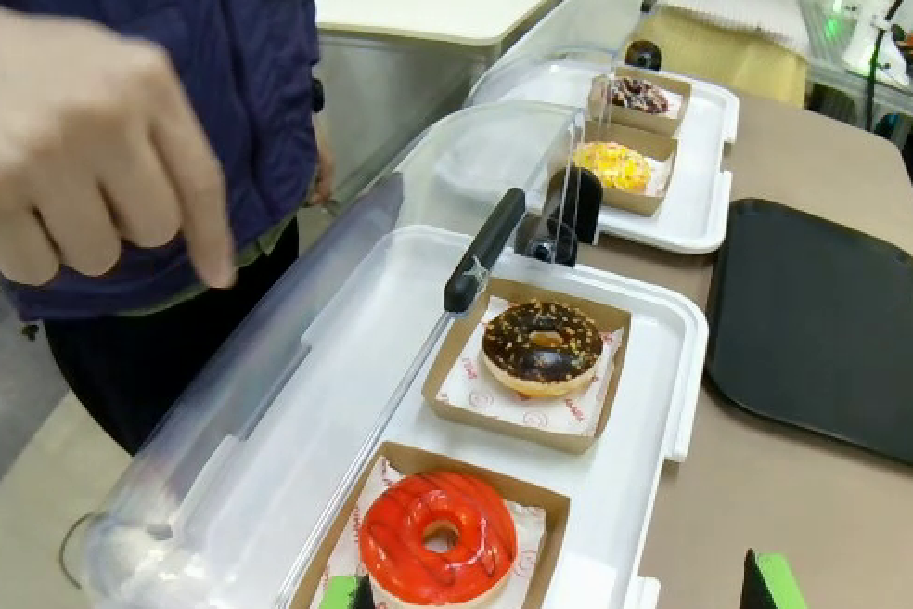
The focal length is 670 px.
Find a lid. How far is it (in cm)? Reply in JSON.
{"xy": [203, 539], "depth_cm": 40.8}
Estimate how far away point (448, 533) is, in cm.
41.6
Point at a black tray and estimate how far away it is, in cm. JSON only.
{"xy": [830, 348], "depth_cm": 58.8}
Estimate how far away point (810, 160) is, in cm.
85.2
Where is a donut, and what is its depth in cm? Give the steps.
Location: (425, 505)
Edge pixels: (387, 490), (491, 593)
Span in the image = √((491 − 387)² + (593 − 490)²) = 146 px
Real span ≈ 8.9 cm
Depth = focal length × real span / span in the image = 670 × 8.9 / 146 = 40.8 cm
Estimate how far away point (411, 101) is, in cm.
262.7
